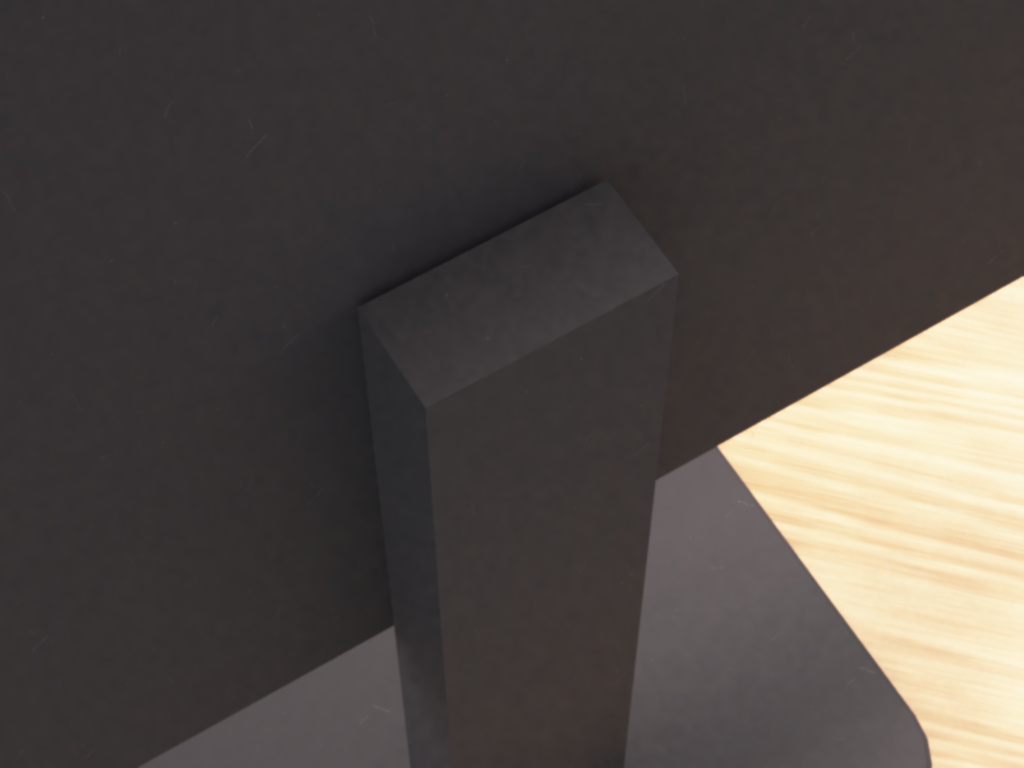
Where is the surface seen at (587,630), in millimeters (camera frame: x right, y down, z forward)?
(18, 59, 570)

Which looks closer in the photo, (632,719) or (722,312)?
(722,312)

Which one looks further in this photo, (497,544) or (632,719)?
(632,719)

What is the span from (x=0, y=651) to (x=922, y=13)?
0.736 feet

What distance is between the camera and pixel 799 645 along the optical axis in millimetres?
699

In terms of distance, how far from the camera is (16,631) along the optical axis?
1.545 feet

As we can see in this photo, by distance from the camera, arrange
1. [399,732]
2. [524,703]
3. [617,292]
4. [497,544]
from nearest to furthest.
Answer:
[617,292] < [497,544] < [524,703] < [399,732]

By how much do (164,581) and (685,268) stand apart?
0.128 m

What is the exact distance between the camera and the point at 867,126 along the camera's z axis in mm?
502

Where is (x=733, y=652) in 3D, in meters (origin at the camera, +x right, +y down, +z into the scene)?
(0.065, 0.079, 0.698)

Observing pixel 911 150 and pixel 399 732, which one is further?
pixel 399 732

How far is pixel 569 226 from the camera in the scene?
450 mm

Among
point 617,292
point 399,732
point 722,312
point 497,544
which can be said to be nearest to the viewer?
point 617,292

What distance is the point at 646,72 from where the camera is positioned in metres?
0.435

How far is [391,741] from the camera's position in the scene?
26.96 inches

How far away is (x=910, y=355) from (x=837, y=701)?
12.7cm

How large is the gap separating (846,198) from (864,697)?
215mm

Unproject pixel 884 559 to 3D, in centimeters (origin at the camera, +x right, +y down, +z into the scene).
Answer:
(11.4, 5.4, 72.4)

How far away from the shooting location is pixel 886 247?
0.558m

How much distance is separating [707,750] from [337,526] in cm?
20.8

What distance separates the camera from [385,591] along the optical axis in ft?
1.822

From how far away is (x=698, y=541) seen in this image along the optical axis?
28.17 inches

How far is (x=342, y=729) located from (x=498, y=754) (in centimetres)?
9.2
